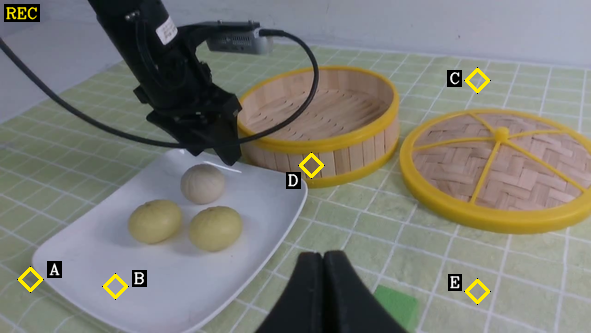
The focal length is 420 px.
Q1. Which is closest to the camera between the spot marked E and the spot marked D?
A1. The spot marked E

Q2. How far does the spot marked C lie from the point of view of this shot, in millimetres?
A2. 681mm

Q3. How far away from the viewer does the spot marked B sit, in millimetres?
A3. 421mm

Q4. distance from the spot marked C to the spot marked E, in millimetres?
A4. 418mm

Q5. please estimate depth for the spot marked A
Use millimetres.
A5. 456mm

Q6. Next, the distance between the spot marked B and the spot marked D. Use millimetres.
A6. 244mm

